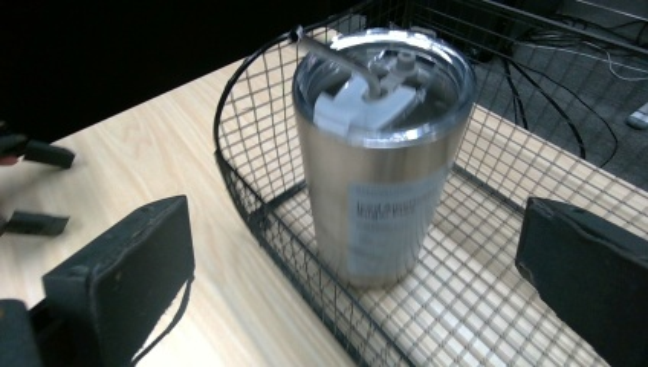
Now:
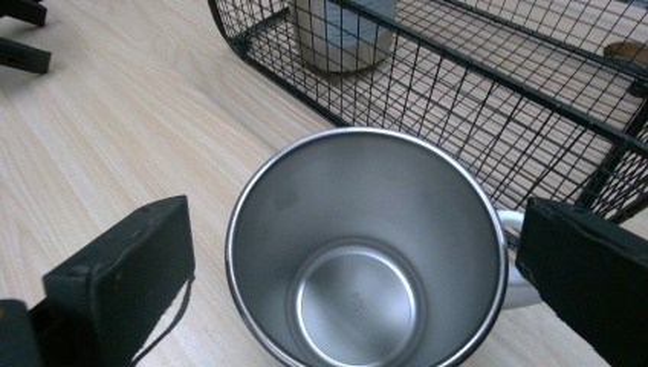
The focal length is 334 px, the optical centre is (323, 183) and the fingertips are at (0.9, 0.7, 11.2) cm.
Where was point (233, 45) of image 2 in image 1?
[250, 222]
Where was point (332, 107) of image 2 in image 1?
[353, 334]
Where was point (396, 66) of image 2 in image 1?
[425, 282]
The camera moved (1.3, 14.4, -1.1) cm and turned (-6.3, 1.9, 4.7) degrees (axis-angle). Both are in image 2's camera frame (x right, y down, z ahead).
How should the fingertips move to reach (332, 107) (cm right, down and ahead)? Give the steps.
In image 1: (353, 334)
Lens distortion: small
Without the rotation = (353, 334) rotated by (6.3, -1.9, -4.7) degrees = (351, 289)
Disparity in y = 289 - 107 = 182 px
Pixels from centre = 289 - 183 = 106 px
Depth = (focal length * move down - pixels from centre * move ahead) / disparity = (334 * 14.4 - 106 * (-1.1)) / 182 = (4809.6 - (-116.6)) / 182 = 4926.2 / 182 = 27.1 cm
Right of the camera = (x - centre x) * depth / focal length = (332 - 323) * 27.1 / 334 = 0.7 cm
Down from the camera = (y - centre y) * depth / focal length = (107 - 183) * 27.1 / 334 = -6.2 cm
Offset = (right, down, depth) - fingertips = (0.7, -6.2, 27.1) - (0.9, 0.7, 11.2) = (-0.2, -6.9, 15.9) cm
Is that point where the fingertips would close? no
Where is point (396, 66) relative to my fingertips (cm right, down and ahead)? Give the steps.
In image 1: (425, 282)
Lens distortion: small
Without the rotation = (425, 282) rotated by (6.3, -1.9, -4.7) degrees = (417, 235)
Disparity in y = 235 - 66 = 169 px
Pixels from centre = 235 - 183 = 52 px
Depth = (focal length * move down - pixels from centre * move ahead) / disparity = (334 * 14.4 - 52 * (-1.1)) / 169 = (4809.6 - (-57.2)) / 169 = 4866.8 / 169 = 28.8 cm
Right of the camera = (x - centre x) * depth / focal length = (396 - 323) * 28.8 / 334 = 6.3 cm
Down from the camera = (y - centre y) * depth / focal length = (66 - 183) * 28.8 / 334 = -10.1 cm
Offset = (right, down, depth) - fingertips = (6.3, -10.1, 28.8) - (0.9, 0.7, 11.2) = (5.4, -10.8, 17.6) cm
Is that point where the fingertips would close? no
